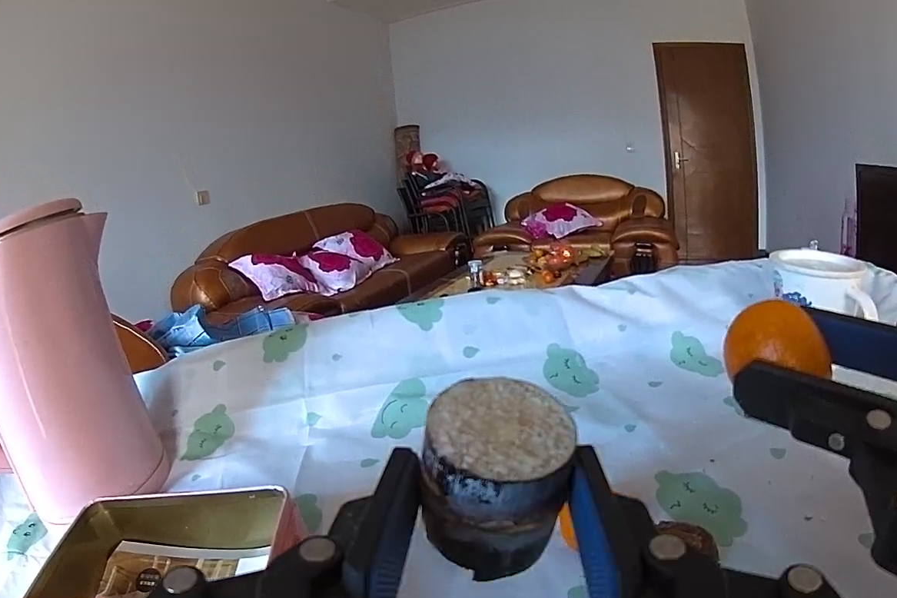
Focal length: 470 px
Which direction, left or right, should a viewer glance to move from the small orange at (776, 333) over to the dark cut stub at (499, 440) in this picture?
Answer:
Left.
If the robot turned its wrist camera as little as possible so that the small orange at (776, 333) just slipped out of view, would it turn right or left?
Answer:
Left.
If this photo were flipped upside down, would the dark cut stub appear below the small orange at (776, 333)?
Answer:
No.
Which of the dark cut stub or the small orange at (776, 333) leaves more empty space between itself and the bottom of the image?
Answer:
The small orange.
